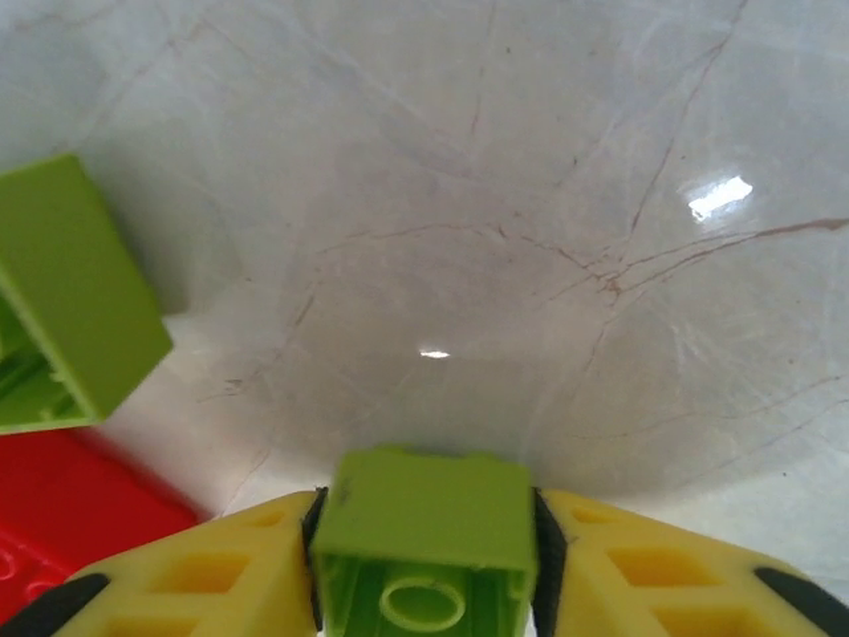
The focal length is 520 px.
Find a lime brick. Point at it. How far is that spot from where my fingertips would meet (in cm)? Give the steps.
Where the fingertips would meet: at (426, 517), depth ≈ 9.3 cm
Lime brick: at (427, 510), depth ≈ 7.9 cm
Forward = object depth - fingertip depth = 7.9 - 9.3 = -1.4 cm
Right of the fingertips ≈ 0.0 cm
Down from the fingertips ≈ -0.6 cm
Total distance = √(forward² + right² + down²) = √((-1.4)² + 0.0² + (-0.6)²) = 1.5 cm
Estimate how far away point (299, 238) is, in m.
0.076
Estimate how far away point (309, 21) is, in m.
0.062
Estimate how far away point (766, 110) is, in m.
0.061
